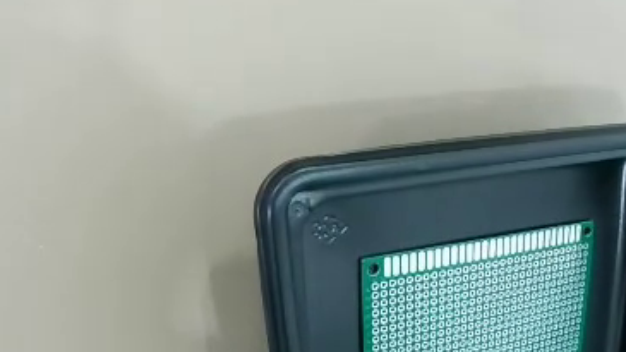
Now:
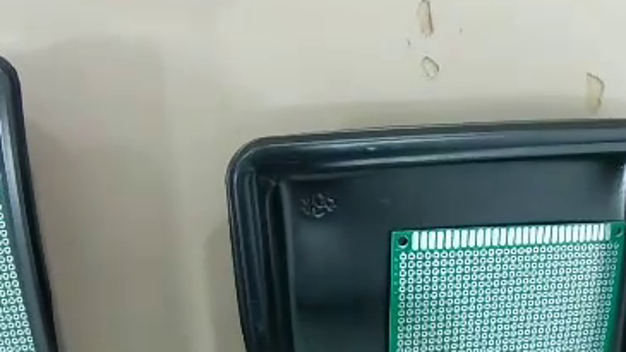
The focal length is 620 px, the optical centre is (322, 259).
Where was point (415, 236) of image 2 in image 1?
moved
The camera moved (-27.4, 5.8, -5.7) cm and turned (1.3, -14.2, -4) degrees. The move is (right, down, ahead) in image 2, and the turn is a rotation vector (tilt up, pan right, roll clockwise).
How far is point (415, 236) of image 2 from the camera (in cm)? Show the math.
In image 1: it moved, so can't triangulate
Depth by eye ~ 17.6 cm
